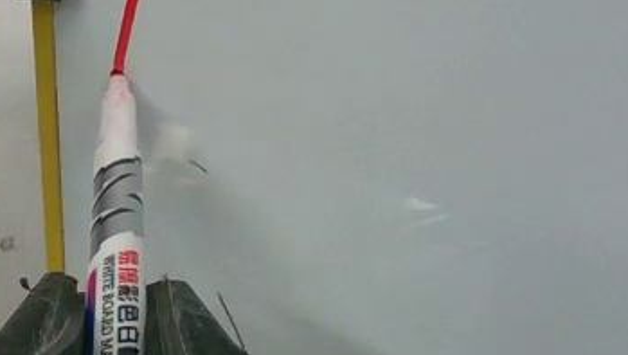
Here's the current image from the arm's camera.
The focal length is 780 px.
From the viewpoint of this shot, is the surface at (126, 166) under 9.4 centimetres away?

no

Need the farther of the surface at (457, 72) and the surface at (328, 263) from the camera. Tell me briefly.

The surface at (328, 263) is further away.

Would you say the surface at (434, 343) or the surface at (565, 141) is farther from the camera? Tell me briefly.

The surface at (434, 343) sits farther back.

